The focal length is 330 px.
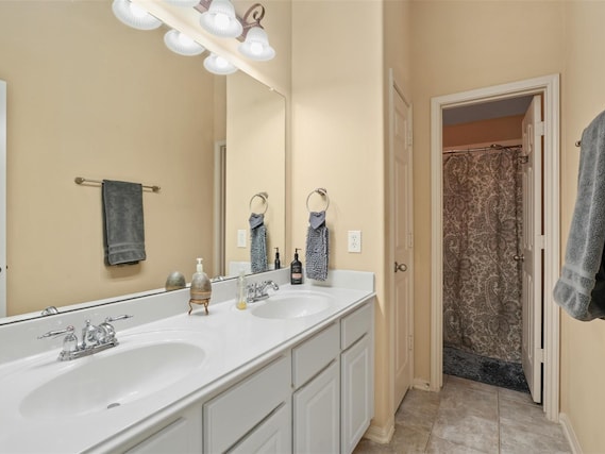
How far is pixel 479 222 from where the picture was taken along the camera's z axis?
10.2ft

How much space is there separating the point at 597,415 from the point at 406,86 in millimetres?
2075

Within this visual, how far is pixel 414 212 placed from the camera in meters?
2.43

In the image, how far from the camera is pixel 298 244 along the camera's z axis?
2068mm

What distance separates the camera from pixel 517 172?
9.70 ft

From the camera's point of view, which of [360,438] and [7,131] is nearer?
[7,131]

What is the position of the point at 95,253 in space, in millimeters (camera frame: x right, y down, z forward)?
(-688, 88, 1103)

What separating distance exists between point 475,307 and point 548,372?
3.46 feet

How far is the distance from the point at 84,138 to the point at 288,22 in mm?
1558

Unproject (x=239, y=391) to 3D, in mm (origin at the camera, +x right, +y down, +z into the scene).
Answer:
(-163, 428, 864)

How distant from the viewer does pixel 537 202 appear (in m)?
2.16

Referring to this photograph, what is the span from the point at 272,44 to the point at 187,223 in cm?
123

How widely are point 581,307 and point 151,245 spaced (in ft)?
4.93

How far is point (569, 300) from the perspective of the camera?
1154 millimetres

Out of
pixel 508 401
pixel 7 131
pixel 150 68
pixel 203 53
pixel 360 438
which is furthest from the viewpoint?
pixel 508 401

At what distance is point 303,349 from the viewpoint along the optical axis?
116 cm

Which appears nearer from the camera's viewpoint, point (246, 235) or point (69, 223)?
point (69, 223)

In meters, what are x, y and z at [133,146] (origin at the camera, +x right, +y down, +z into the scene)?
(-0.62, -0.29, 1.21)

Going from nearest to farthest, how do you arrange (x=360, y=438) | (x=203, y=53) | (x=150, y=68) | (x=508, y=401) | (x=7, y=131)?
(x=7, y=131) < (x=150, y=68) < (x=203, y=53) < (x=360, y=438) < (x=508, y=401)

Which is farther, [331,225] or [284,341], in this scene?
[331,225]

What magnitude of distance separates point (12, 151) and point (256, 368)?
2.94 ft

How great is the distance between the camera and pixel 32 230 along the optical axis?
962 mm

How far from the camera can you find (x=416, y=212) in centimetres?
242
